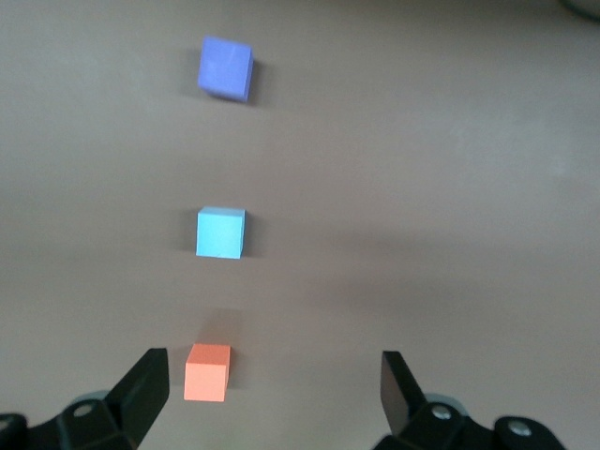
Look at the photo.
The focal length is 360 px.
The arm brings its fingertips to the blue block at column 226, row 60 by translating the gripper 8.2 centimetres left, 23.5 centimetres up and 32.4 centimetres forward.
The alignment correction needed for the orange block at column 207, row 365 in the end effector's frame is 12.9 centimetres left and 19.4 centimetres down.
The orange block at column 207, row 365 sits 54.7 centimetres from the camera.
